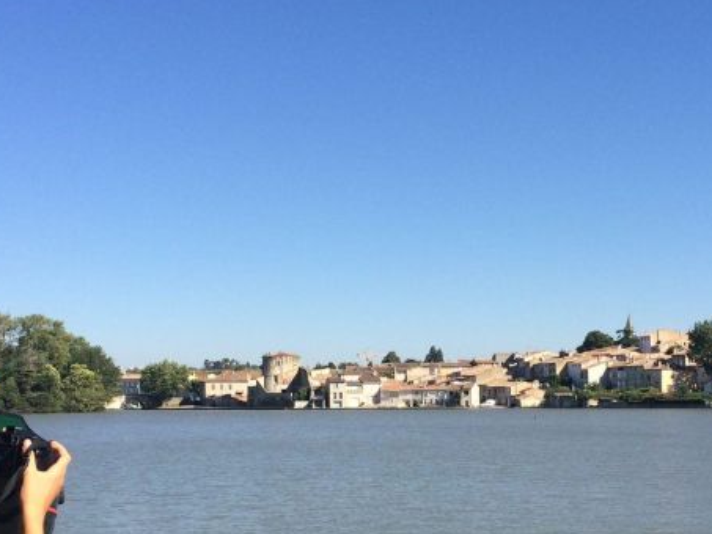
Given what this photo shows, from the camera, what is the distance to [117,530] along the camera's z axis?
26.1 metres

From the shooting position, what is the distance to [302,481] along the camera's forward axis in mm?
41395

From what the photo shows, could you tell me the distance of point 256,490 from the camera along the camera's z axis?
37.1 metres

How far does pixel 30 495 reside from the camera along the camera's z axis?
8.64 feet

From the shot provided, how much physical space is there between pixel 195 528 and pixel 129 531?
1560 millimetres

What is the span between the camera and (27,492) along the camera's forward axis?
2648mm

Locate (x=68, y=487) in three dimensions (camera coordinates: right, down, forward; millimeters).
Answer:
(-10787, 8338, 40325)

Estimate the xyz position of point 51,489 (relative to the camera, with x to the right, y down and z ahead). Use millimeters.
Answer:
(-754, 554, 2662)

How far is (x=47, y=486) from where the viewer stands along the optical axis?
267 cm

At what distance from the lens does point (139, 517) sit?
29.0 meters

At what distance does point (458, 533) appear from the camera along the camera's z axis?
79.3 ft

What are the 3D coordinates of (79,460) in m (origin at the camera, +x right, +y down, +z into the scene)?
(-14.90, 10.54, 57.98)

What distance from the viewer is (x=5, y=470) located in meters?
3.85
